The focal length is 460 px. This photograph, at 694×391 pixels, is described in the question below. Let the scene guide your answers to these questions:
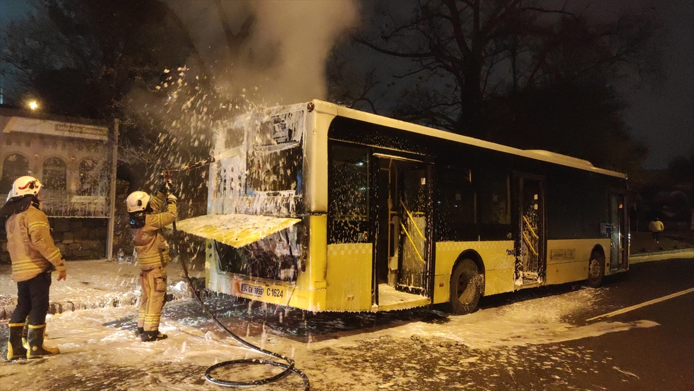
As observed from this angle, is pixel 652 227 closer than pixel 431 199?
No

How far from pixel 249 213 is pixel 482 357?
3.59 m

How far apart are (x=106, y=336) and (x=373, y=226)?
3.71m

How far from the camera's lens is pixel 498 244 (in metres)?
8.55

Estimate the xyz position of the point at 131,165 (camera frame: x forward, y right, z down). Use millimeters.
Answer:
(13516, -6386, -891)

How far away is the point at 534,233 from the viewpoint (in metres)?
9.86

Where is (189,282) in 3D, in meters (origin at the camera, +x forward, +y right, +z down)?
(6.20, -2.13, 1.18)

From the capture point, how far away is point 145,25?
15.2 m

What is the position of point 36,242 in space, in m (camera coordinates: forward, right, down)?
(4.92, -3.35, 0.51)

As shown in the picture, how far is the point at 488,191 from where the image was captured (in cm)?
838

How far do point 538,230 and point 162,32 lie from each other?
13.4 meters

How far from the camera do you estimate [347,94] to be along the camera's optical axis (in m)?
20.5

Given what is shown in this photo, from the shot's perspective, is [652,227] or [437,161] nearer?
[437,161]

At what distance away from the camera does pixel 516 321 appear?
305 inches

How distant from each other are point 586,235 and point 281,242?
342 inches

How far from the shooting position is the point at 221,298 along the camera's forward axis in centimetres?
881

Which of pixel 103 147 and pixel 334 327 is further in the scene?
pixel 103 147

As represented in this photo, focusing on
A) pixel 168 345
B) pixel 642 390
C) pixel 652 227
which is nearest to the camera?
pixel 642 390

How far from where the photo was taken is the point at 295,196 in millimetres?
5680

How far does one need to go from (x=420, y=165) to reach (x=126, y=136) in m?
9.76

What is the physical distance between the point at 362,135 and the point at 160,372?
11.9 feet

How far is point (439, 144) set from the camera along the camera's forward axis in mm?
7395

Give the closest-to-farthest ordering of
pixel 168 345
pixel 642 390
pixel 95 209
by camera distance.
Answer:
pixel 642 390
pixel 168 345
pixel 95 209
